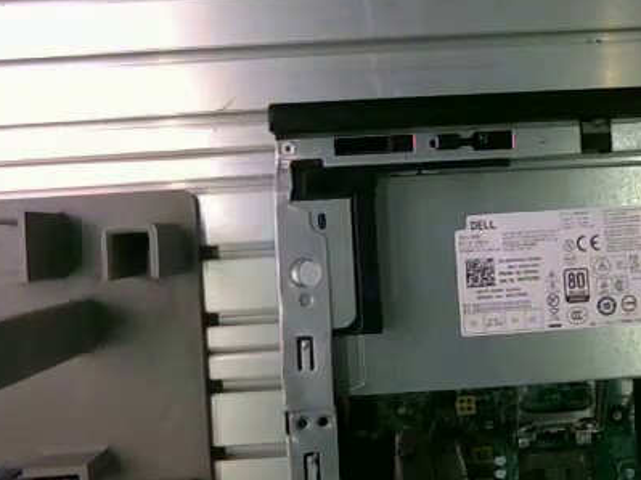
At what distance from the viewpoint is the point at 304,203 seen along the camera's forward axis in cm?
21.4

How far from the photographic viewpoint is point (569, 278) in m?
0.220

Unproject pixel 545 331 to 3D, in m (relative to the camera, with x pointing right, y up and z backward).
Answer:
(0.080, -0.033, -0.221)

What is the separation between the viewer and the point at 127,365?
39.2 cm

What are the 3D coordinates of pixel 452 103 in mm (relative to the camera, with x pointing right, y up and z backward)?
(45, 46, -211)

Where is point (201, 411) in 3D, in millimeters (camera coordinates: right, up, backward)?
(-69, -101, -390)

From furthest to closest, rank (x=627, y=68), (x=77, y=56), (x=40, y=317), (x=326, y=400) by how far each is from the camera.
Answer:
(x=77, y=56) → (x=627, y=68) → (x=40, y=317) → (x=326, y=400)

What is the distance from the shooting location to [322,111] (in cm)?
21.4

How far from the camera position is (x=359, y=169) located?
0.217 metres

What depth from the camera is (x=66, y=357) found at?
36.5cm

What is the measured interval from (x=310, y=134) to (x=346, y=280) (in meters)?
0.051

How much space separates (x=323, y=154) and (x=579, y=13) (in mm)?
246

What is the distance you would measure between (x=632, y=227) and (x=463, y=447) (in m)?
0.192

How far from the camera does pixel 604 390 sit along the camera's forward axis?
0.356 m

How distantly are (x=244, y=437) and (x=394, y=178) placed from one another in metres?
0.230

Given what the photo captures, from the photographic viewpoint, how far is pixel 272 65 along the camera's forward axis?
388 mm

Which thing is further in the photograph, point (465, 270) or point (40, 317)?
point (40, 317)

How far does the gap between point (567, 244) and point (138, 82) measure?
0.282 meters

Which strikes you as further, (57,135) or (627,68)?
(57,135)

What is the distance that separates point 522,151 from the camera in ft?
0.692

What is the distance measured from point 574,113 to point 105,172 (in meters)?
0.288

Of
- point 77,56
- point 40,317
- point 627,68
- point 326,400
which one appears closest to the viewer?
point 326,400

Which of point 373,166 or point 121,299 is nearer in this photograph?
point 373,166
